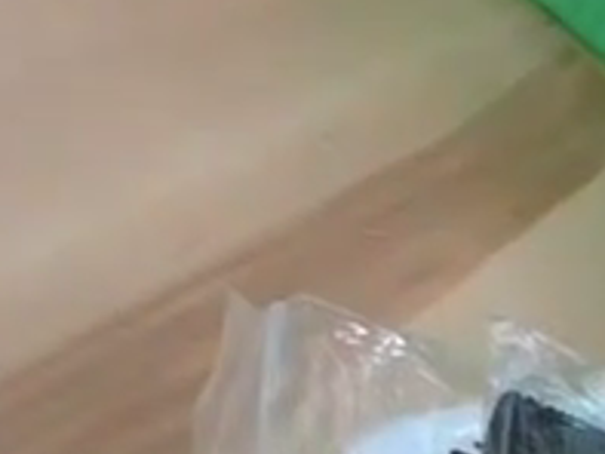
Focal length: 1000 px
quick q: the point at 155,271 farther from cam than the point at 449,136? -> no
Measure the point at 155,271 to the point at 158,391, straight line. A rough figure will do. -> 2 cm
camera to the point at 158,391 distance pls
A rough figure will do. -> 15 cm
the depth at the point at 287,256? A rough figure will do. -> 18 cm
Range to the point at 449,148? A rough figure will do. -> 21 cm
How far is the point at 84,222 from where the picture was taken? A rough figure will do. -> 17 cm
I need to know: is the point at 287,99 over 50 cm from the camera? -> no
